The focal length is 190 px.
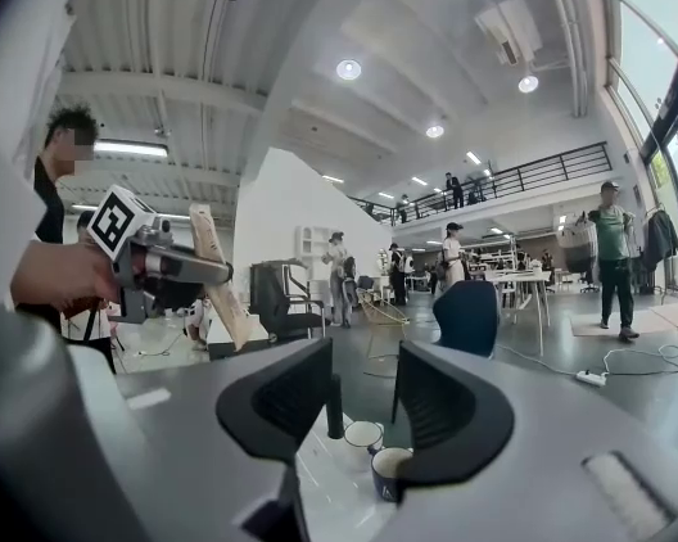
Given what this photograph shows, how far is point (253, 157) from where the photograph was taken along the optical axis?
7.022 ft

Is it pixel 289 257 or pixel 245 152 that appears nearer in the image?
pixel 245 152

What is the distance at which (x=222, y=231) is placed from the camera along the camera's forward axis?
512.2 centimetres

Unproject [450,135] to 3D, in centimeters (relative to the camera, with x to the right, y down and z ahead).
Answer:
(383.1, -476.5, 509.0)

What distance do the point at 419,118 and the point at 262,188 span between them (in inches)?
217.87

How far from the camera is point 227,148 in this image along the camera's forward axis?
226.9cm

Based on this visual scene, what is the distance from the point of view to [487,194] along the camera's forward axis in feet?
15.083

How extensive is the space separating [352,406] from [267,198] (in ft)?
11.776

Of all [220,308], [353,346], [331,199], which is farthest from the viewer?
[331,199]

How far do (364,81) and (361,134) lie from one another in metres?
2.009

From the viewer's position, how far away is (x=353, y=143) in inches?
245.15

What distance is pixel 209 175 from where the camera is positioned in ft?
9.216

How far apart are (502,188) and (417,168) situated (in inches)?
127.21

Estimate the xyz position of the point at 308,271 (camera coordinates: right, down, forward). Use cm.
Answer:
(-61.7, 1.7, 397.5)

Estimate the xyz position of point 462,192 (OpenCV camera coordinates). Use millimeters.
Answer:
(4030, -2544, 5170)

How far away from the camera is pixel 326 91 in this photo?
4.099 m

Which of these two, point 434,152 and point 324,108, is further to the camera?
point 434,152

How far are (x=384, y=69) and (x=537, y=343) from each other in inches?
249.31

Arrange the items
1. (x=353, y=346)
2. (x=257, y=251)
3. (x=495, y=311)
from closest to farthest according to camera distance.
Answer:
1. (x=495, y=311)
2. (x=353, y=346)
3. (x=257, y=251)

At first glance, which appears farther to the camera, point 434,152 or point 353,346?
point 434,152

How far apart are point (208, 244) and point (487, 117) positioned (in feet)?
24.960

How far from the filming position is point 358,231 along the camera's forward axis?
15.796 ft

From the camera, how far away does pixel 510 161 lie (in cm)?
367.6
